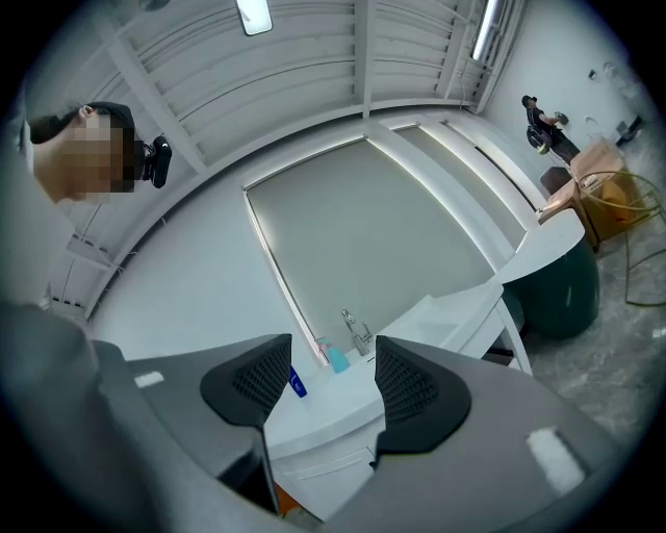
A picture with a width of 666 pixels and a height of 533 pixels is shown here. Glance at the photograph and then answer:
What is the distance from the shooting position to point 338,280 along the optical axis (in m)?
1.07

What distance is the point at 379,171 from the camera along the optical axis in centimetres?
144.6

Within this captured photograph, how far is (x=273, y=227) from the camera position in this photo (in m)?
1.25

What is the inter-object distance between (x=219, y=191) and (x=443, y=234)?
6.981 feet

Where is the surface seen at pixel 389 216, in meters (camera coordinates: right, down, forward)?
(0.462, -0.390, 1.245)

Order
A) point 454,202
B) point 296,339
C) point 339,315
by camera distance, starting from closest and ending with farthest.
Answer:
point 296,339 < point 339,315 < point 454,202

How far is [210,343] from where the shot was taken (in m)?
0.84

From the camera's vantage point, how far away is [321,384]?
0.63 meters

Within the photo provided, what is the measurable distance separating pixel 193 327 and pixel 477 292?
5.514 feet

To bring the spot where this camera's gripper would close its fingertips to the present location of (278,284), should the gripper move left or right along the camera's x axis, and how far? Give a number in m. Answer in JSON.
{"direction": "left", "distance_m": 0.355}

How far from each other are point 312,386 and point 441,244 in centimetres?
134.0

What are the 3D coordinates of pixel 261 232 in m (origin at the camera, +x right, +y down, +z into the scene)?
(-0.609, -0.251, 1.237)

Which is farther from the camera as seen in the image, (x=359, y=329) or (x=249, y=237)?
(x=249, y=237)

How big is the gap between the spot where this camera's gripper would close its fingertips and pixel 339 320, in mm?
930

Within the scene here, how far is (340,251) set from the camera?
45.18 inches

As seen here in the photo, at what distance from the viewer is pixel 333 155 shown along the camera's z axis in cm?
155.8

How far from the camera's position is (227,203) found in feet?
3.96

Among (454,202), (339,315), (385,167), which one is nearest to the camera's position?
(339,315)

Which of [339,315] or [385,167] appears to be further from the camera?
[385,167]

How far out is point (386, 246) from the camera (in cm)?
115.0

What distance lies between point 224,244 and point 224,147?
41.39 inches

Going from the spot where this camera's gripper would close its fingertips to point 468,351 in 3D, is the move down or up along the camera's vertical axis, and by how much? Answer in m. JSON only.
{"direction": "down", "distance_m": 0.207}

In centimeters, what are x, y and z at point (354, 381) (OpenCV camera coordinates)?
(7.8, 46.6, 52.8)

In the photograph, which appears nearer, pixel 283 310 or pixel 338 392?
pixel 338 392

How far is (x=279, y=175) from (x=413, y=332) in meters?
1.77

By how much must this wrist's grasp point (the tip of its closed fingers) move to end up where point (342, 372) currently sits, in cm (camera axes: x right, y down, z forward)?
(4.7, 46.2, 54.4)

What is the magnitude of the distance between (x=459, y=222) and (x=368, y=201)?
0.87m
